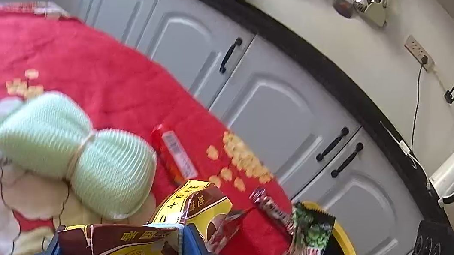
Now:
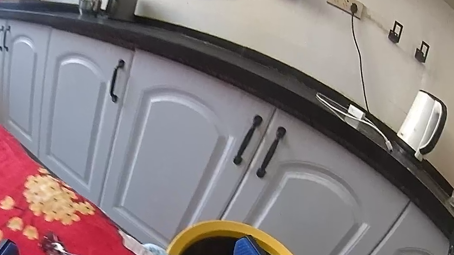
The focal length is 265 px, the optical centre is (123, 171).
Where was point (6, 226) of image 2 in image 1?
[220, 176]
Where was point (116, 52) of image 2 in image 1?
[236, 29]
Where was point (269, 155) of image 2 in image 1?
[346, 163]
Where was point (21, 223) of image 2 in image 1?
[230, 174]
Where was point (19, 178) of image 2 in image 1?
[217, 131]
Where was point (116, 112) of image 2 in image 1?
[221, 81]
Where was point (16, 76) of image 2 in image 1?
[107, 18]
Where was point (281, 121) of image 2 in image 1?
[362, 138]
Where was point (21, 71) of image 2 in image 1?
[115, 15]
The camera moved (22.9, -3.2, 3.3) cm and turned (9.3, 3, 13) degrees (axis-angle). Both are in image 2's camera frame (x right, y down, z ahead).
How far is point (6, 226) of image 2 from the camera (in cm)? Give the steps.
In image 1: (220, 176)
Lens distortion: too large to triangulate
Depth by eye ≈ 26.2 cm
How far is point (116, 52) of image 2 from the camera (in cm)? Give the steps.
In image 1: (236, 29)
Lens distortion: too large to triangulate
Depth by eye ≈ 69.9 cm
